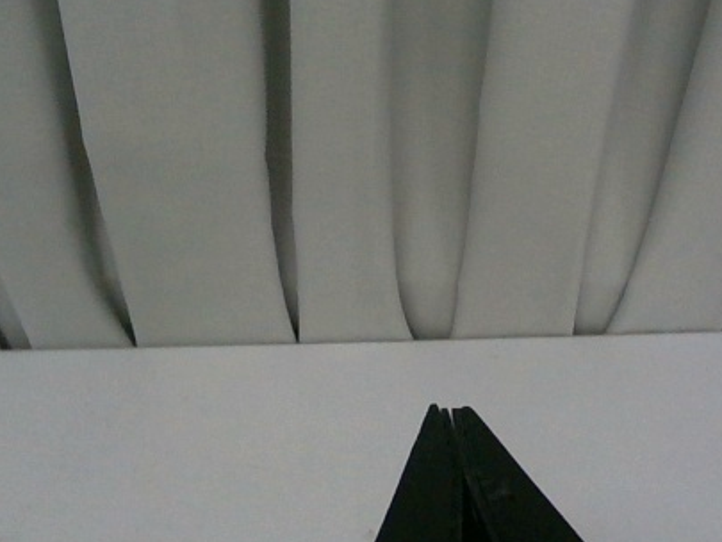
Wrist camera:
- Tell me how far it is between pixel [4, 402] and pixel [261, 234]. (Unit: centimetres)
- The segment joining pixel [4, 402] and pixel [261, 234] has a length of 22.7 cm.
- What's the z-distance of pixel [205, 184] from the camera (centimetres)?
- From the look of it, pixel [205, 184] is 45.8 cm from the camera.
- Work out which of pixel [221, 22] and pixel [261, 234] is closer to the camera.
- Comparing pixel [221, 22] and pixel [261, 234], the smaller distance from the camera belongs to pixel [221, 22].
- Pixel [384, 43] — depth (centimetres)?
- The depth at pixel [384, 43] is 40.2 cm.
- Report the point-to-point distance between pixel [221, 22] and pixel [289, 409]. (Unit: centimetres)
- Pixel [289, 409] lies at a distance from pixel [221, 22] of about 26.5 cm.
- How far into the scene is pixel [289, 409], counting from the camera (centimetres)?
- The estimated depth of pixel [289, 409] from the camera is 50.8 cm.
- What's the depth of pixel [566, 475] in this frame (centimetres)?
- The photo places pixel [566, 475] at a depth of 45.7 cm.
